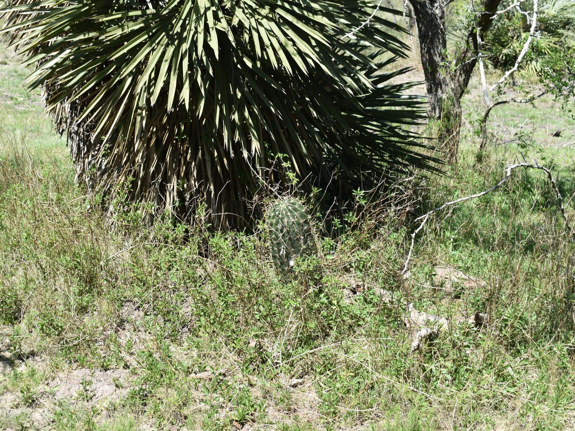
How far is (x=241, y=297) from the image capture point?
3.64 meters

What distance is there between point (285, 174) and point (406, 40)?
14717mm

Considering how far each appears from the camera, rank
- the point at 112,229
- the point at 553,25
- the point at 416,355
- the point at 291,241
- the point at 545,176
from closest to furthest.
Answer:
the point at 416,355 < the point at 291,241 < the point at 112,229 < the point at 545,176 < the point at 553,25

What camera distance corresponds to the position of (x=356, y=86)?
162 inches

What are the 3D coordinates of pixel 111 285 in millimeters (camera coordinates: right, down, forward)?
(-1261, 499, 4020)

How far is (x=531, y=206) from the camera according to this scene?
565 centimetres

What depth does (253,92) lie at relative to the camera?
171 inches

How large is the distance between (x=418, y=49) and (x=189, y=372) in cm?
1633

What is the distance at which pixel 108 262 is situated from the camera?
4141 millimetres

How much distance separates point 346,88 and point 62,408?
2778 mm

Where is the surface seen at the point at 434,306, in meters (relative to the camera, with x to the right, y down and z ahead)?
(0.97, 0.60, 3.73)

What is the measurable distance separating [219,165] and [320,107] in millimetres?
908

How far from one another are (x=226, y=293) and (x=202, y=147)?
129cm

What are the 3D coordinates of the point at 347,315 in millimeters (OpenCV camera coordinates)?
(370, 621, 3524)

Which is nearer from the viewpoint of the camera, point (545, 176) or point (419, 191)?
point (419, 191)

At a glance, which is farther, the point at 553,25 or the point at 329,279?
the point at 553,25

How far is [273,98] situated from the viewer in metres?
4.25

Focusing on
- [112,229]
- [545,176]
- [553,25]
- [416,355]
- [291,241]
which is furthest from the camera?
[553,25]

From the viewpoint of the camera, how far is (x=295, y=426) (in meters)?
2.81

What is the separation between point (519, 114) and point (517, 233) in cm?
741

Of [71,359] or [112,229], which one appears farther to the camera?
[112,229]

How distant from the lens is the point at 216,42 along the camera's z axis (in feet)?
12.6

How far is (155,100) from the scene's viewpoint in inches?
150
